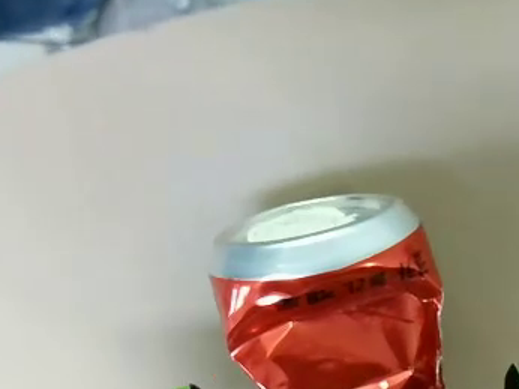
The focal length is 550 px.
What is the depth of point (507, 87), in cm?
13.9
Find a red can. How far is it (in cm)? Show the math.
Location: (327, 287)
Endpoints: (258, 388), (441, 378)
Size in the image = √((441 - 258)² + (388 - 378)²) = 183 px
True size ≈ 4.2 cm
Distance = focal length × true size / size in the image = 550 × 4.2 / 183 = 12.6 cm
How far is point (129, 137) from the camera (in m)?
0.150
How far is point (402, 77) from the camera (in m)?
0.140
